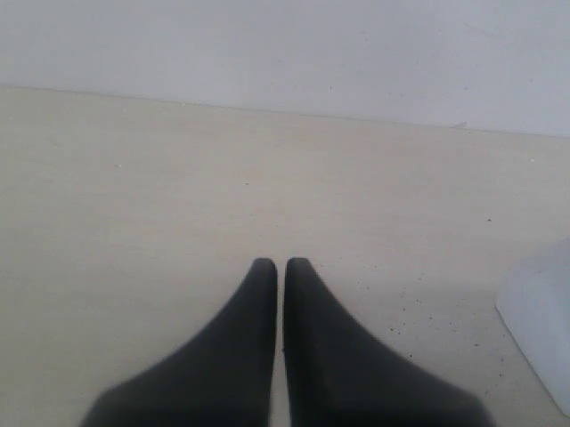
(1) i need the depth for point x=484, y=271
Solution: I'd estimate 0.426 metres.
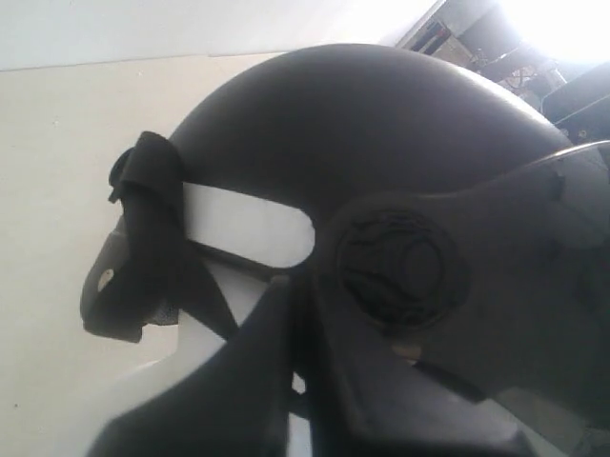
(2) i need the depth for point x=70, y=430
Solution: I'd estimate 0.366 metres.
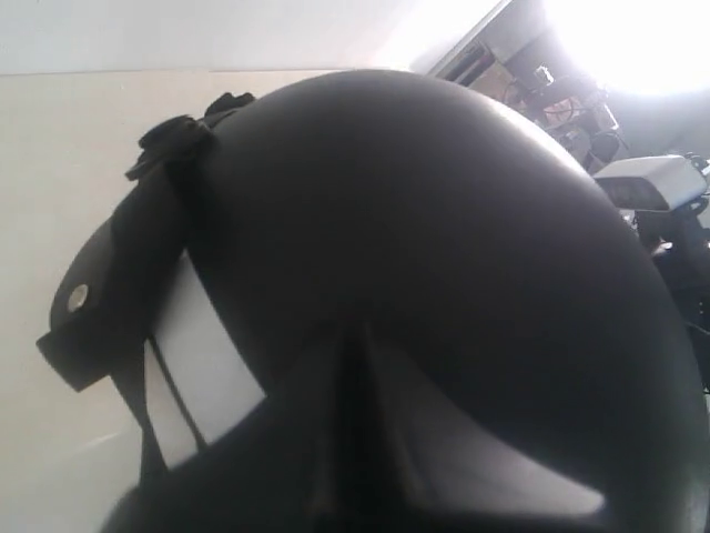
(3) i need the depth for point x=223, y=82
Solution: I'd estimate 0.912 metres.
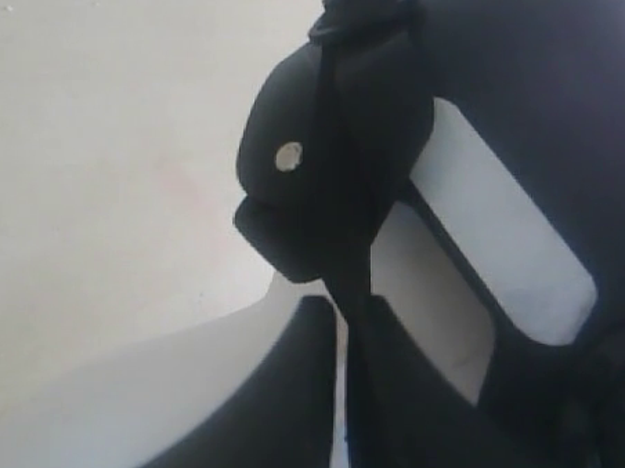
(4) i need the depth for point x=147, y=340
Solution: I'd estimate 0.465 metres.
